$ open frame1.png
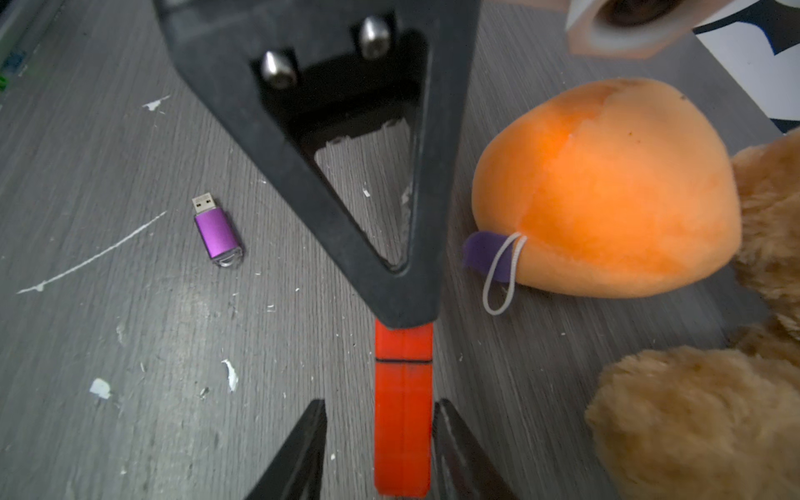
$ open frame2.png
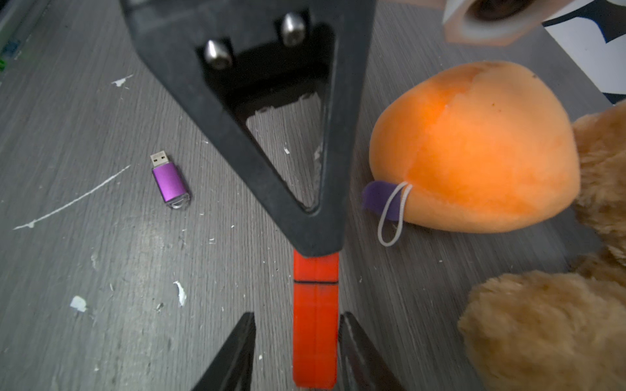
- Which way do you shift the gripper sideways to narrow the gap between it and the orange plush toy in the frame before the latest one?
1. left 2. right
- 2. right
